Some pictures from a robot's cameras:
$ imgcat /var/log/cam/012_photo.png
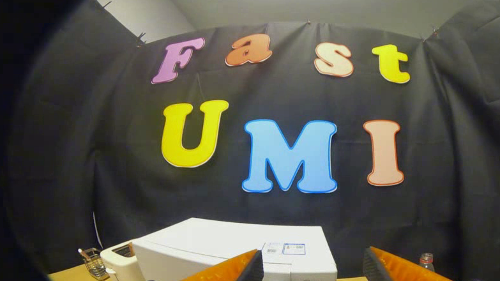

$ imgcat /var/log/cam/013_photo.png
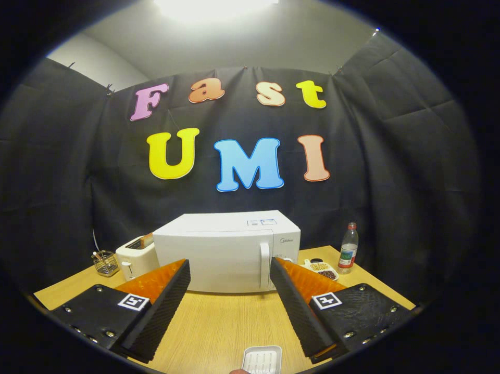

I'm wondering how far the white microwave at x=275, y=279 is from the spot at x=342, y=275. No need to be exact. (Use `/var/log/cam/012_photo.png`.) Roughly 50 cm.
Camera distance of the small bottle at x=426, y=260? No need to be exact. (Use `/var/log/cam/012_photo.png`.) 22 cm, roughly.
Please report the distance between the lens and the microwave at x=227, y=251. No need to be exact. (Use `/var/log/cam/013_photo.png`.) Roughly 39 cm from the viewpoint.
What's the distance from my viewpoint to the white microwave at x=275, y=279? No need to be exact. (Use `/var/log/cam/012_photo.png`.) It's 24 cm away.
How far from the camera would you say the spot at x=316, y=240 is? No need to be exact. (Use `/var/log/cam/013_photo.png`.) I'd estimate 82 cm.
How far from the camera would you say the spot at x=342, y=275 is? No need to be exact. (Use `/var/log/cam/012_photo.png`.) The depth is 52 cm.
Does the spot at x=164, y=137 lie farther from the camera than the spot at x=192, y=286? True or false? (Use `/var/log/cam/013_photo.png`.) True.
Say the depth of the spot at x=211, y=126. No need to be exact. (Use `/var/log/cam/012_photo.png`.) It's roughly 84 cm from the lens.
